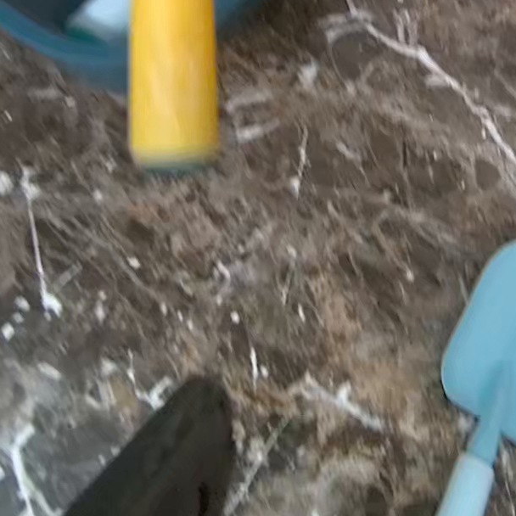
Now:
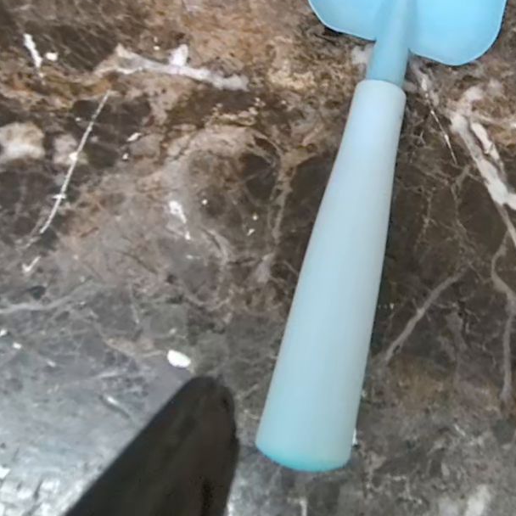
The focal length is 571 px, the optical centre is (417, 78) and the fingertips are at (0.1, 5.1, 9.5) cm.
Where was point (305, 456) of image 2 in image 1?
out of view
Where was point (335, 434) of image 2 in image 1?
out of view
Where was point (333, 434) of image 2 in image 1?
out of view
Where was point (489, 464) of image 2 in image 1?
out of view
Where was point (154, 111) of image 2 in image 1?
[319, 433]
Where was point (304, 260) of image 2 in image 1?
out of view
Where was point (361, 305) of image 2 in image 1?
out of view
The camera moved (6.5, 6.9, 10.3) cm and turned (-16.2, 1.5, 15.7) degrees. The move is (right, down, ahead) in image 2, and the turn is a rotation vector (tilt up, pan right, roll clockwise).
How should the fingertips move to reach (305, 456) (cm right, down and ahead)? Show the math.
Same point in image 1: out of view, so can't triangulate
Estimated depth ≈ 14.6 cm
Right of the camera ≈ -2.9 cm
Down from the camera ≈ 9.0 cm
From the fingertips = (right, down, depth) − fingertips = (-2.9, 9.0, 14.6) − (0.1, 5.1, 9.5) = (-3.0, 3.9, 5.1) cm
Is that point where the fingertips would close? no
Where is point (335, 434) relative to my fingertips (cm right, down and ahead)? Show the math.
Same point in image 1: out of view, so can't triangulate
Estimated depth ≈ 15.0 cm
Right of the camera ≈ -2.2 cm
Down from the camera ≈ 8.7 cm
From the fingertips = (right, down, depth) − fingertips = (-2.2, 8.7, 15.0) − (0.1, 5.1, 9.5) = (-2.3, 3.6, 5.5) cm
Is that point where the fingertips would close? no
